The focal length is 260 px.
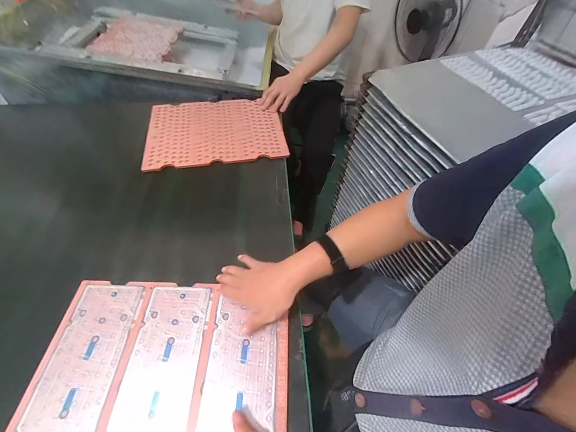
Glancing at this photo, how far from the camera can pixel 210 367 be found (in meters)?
0.41

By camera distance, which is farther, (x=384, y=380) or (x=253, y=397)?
(x=253, y=397)

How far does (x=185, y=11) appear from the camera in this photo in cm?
129.3

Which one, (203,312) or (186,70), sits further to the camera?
(186,70)

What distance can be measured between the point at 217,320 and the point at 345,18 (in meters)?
0.90

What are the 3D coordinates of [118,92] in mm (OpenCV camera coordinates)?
(-609, -443, 927)

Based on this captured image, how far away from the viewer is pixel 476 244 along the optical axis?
255mm

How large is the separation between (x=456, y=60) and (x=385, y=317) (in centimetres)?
71.6

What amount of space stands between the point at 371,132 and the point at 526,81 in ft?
1.29

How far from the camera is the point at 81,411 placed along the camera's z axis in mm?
367

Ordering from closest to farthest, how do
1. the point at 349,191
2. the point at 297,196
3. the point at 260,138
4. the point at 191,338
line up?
the point at 191,338, the point at 260,138, the point at 349,191, the point at 297,196

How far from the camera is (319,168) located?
118.8 centimetres

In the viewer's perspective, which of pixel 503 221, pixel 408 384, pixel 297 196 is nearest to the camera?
pixel 503 221

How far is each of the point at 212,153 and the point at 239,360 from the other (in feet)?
1.65

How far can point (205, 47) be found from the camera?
1231mm

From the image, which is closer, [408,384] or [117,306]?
[408,384]

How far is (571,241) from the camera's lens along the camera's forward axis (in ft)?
0.61

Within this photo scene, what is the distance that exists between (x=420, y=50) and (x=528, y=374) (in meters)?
1.43

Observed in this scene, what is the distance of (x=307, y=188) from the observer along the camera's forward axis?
4.034 feet

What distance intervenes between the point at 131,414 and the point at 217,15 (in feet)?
5.22

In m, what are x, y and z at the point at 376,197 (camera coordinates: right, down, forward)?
(0.288, -0.060, 0.840)

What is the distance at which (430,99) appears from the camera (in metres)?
0.63

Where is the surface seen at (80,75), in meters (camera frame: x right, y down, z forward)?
(-0.696, -0.472, 0.865)
